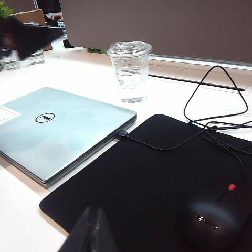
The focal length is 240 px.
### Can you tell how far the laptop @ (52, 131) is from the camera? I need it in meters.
The camera is 0.437 m from the laptop @ (52, 131).

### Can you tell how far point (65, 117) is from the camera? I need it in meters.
The camera is 0.480 m from point (65, 117).

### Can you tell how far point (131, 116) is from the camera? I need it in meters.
The camera is 0.465 m from point (131, 116).

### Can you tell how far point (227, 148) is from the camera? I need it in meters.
The camera is 0.373 m from point (227, 148).

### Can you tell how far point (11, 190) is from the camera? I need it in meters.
The camera is 0.345 m from point (11, 190).

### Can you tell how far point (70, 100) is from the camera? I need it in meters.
The camera is 0.553 m from point (70, 100).

